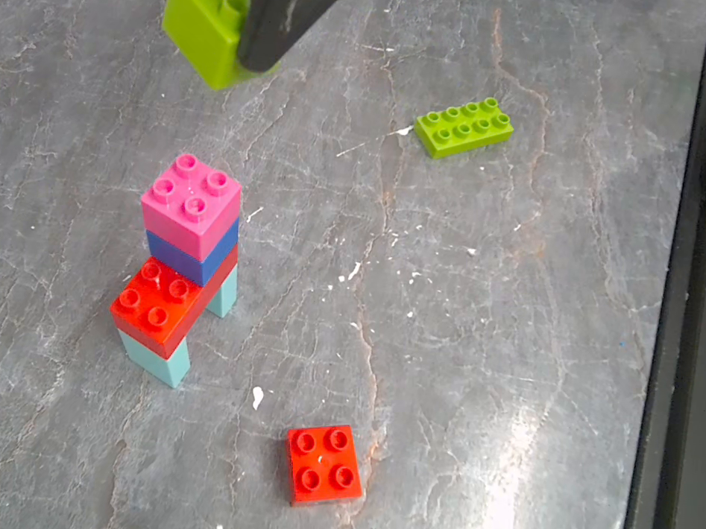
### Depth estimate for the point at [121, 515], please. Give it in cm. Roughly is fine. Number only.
22

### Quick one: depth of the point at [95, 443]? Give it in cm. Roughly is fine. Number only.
23

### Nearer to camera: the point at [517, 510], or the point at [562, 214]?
point at [517, 510]

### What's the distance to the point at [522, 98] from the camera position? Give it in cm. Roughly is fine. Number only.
43

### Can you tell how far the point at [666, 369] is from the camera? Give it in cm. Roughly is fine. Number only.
33

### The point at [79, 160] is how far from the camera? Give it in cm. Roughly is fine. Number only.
32

